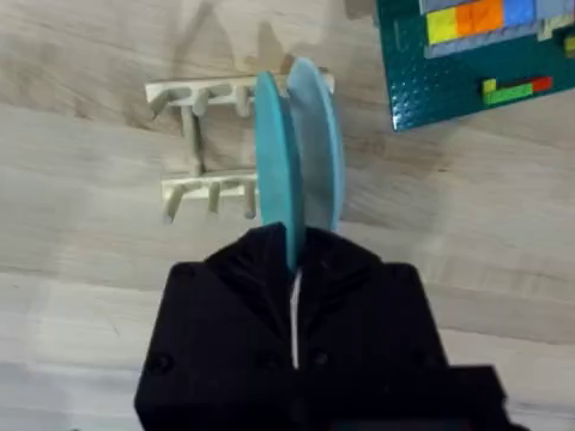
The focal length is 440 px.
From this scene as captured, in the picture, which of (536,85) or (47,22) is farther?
(536,85)

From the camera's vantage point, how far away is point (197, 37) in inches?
11.51

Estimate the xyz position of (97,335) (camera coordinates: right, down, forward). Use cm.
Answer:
(-16.4, 10.4, 38.2)

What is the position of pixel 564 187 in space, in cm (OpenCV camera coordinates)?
(22.7, -2.3, 35.7)

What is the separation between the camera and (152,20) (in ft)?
0.939

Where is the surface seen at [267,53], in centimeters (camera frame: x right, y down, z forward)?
(-1.4, -11.2, 29.9)

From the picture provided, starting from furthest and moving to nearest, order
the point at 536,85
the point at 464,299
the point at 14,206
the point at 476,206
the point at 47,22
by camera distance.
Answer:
the point at 464,299 → the point at 476,206 → the point at 14,206 → the point at 536,85 → the point at 47,22

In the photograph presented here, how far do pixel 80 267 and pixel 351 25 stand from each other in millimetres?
277

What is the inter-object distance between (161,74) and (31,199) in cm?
13.8

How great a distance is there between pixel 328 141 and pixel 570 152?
24.3 centimetres

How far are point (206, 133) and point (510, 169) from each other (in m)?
0.239

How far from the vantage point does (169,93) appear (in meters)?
0.289

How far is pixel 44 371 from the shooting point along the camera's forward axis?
0.393 metres

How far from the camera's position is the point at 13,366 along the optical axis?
1.276 ft

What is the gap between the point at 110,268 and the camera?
1.169 feet

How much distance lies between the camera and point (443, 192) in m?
0.351

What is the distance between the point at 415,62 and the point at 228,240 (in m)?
0.193

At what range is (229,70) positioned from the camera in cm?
30.2

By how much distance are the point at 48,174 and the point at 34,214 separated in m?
0.037

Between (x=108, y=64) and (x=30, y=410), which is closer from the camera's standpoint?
(x=108, y=64)

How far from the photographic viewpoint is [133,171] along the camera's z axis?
1.068 feet

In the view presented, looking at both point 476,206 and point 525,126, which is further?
point 476,206

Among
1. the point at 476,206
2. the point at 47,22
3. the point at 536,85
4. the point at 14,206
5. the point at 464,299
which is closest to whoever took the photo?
the point at 47,22
